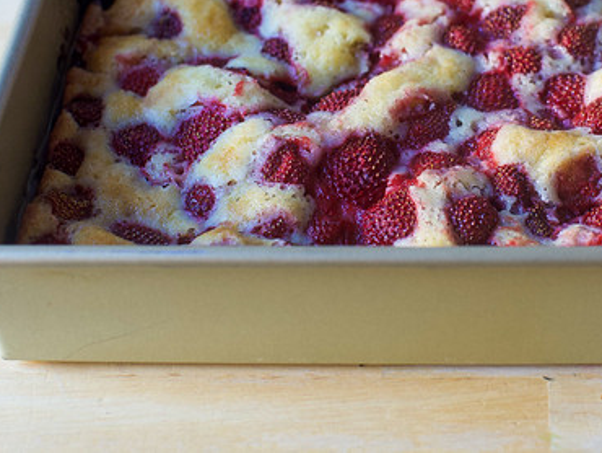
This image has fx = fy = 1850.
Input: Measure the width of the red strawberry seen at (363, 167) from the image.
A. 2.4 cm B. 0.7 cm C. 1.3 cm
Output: A. 2.4 cm
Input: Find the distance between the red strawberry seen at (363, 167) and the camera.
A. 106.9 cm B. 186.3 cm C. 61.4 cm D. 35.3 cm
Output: C. 61.4 cm
